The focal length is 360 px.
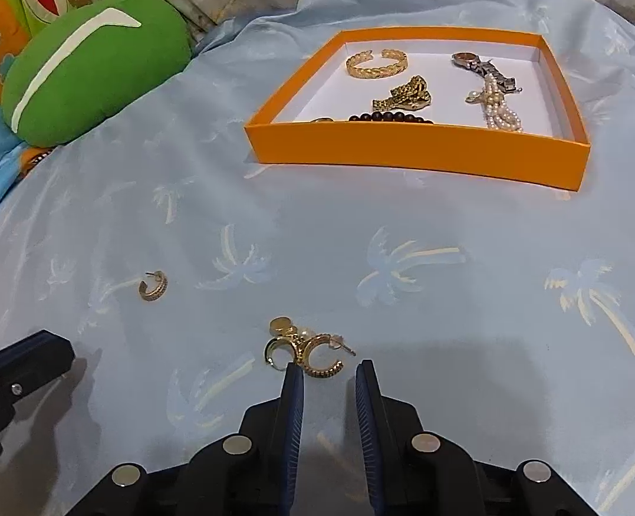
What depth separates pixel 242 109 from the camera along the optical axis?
31.4 centimetres

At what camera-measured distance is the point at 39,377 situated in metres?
0.122

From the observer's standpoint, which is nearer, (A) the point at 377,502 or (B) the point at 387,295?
(A) the point at 377,502

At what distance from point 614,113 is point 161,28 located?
61.2 centimetres

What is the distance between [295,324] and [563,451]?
0.385 feet

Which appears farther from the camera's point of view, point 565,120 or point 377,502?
point 565,120

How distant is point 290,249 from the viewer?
0.183m

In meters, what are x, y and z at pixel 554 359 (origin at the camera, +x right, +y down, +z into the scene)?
(0.090, 0.037, 0.113)

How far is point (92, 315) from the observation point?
18.8cm

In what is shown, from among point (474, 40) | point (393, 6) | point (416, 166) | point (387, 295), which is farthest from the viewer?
point (393, 6)

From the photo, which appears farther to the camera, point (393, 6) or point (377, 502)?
point (393, 6)

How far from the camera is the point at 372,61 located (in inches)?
12.52

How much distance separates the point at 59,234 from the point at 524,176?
0.359 metres

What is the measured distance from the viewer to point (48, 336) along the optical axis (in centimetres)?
14.1

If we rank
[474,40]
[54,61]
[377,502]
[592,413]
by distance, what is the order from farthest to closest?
[54,61], [474,40], [592,413], [377,502]

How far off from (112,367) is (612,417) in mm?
224

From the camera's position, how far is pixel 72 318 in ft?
0.633

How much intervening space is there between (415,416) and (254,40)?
0.495 meters

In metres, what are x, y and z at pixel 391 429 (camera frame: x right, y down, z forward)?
(0.018, 0.042, 0.082)

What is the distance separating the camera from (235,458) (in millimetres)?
69

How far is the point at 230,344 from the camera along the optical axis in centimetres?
15.3

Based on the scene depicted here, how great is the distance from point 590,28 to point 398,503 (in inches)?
16.77

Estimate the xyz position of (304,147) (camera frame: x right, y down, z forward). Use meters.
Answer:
(-0.008, -0.069, 0.219)
